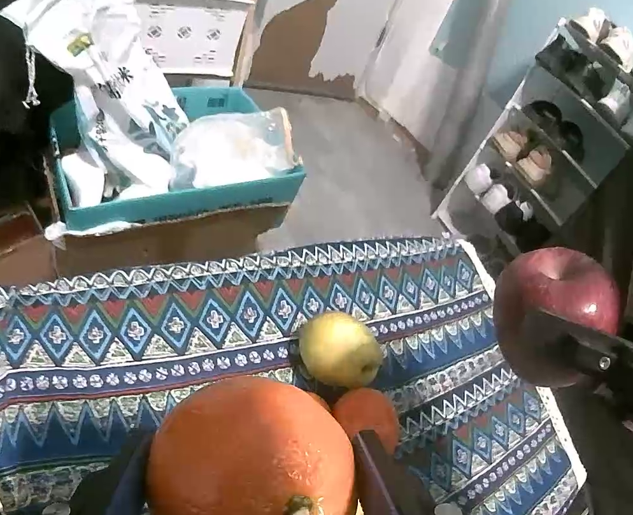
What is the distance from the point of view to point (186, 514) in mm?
73

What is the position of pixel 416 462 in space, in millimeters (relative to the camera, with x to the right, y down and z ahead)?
(106, 194, 339)

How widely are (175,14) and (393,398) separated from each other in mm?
668

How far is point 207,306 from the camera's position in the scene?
1.135 feet

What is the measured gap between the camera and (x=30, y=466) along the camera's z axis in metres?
0.184

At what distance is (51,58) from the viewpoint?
1.081ft

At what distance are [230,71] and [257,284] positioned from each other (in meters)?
0.518

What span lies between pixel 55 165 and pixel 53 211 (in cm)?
6.3

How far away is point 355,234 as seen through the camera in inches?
45.19

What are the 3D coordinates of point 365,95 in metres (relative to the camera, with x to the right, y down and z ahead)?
(0.271, -0.835, 1.880)

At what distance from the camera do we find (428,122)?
1684mm

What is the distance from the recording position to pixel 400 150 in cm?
169.9

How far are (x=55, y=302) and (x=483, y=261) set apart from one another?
1.302 m

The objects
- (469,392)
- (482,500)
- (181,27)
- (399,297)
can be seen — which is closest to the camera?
(482,500)

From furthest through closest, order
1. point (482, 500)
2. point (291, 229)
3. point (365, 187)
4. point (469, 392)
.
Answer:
point (365, 187)
point (291, 229)
point (469, 392)
point (482, 500)

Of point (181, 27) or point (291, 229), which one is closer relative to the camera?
point (181, 27)

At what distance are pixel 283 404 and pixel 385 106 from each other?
6.347 feet

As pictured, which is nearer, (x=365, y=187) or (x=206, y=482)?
(x=206, y=482)

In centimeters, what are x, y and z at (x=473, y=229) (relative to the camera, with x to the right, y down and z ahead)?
(55.9, -11.6, 131.5)

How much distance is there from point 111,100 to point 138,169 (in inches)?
4.21

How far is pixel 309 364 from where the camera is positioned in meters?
0.329

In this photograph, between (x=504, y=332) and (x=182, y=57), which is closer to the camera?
(x=504, y=332)

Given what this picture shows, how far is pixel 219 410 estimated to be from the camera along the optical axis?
0.295ft
